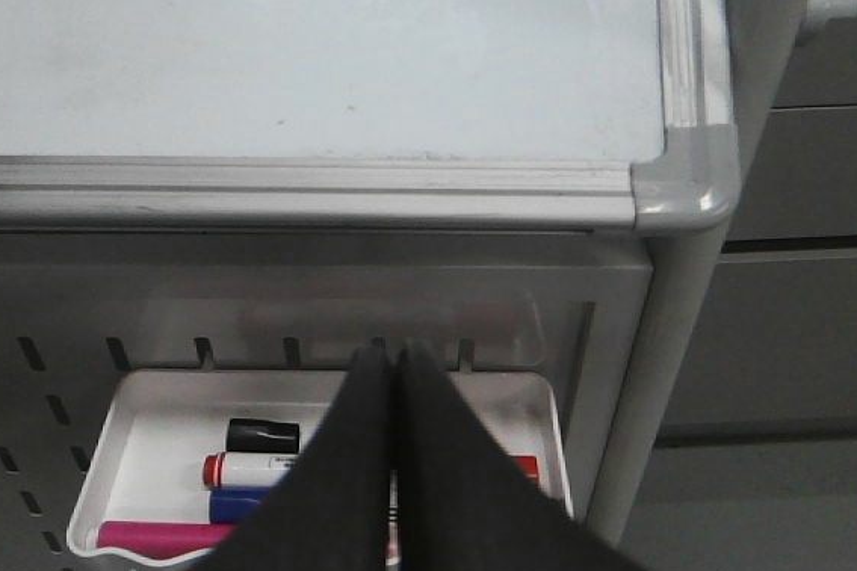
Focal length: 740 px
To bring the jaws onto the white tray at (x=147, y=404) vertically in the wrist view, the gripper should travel 0.14 metres down.
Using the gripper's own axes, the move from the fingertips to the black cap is 0.06 metres left, 0.15 metres down and 0.18 metres forward.
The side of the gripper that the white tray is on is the left.
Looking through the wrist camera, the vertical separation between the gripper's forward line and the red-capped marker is 0.15 metres down.
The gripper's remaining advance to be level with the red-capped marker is 0.17 metres.
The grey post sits 0.21 metres from the gripper's fingertips.
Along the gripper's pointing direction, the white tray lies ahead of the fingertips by 0.19 metres.
